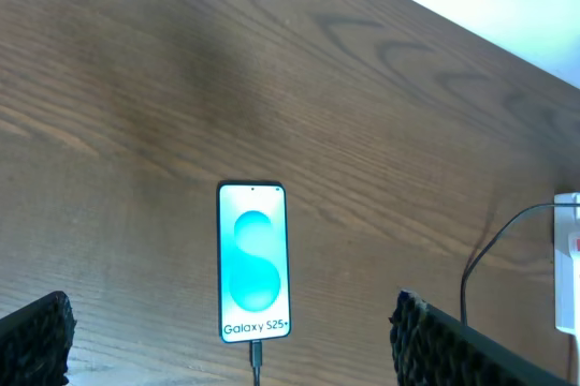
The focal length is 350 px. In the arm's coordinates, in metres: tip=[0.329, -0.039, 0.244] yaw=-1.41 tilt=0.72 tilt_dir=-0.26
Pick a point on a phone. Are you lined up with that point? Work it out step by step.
Phone: at (251, 199)
Going straight down, the gripper lands at: (146, 275)
Error right in the picture ≈ 0.102 m
Error up in the picture ≈ 0.078 m
Picture right, in the arm's axes = (cos(yaw), sin(yaw)) = (cos(-1.41), sin(-1.41)) = (0.160, -0.987)
Picture up, in the arm's axes = (-sin(yaw), cos(yaw)) = (0.987, 0.160)
Move = error right × picture right + error up × picture up = 0.102 × (0.160, -0.987) + 0.078 × (0.987, 0.160) = (0.093, -0.088) m
Goal = tip + move = (0.329, -0.039) + (0.093, -0.088) = (0.422, -0.127) m
Length of the move = √(0.093² + (-0.088)²) = 0.128 m
Lined up (within 0.02 m)? 0.128 ≥ 0.02, so no
